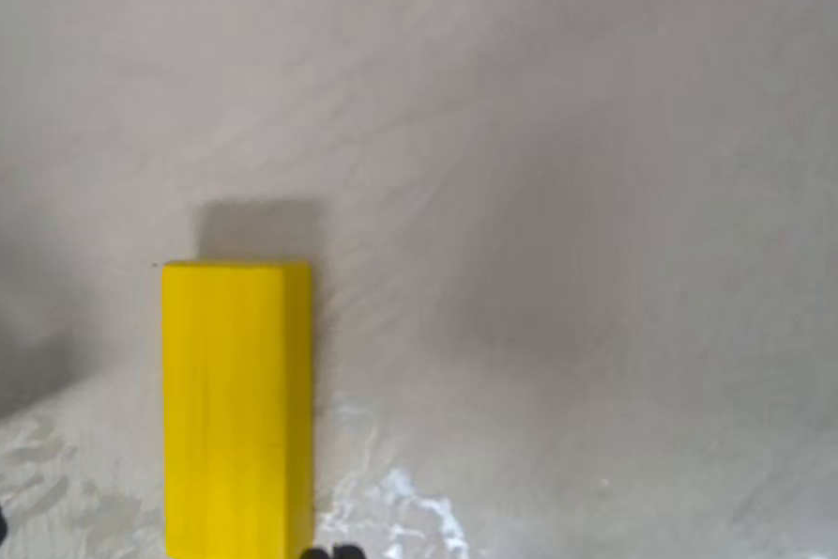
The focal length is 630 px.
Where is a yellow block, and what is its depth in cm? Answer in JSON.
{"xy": [233, 306], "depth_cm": 13.2}
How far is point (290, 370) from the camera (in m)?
0.13
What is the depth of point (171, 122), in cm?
14.9
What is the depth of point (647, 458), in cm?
11.6
